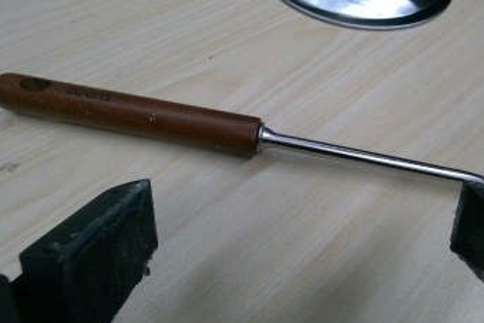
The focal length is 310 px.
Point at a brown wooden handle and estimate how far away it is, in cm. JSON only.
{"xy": [53, 100], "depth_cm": 13.9}
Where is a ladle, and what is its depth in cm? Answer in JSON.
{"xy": [98, 108], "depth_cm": 13.8}
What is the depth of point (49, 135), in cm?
14.8
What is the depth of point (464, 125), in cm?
16.5
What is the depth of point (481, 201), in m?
0.077
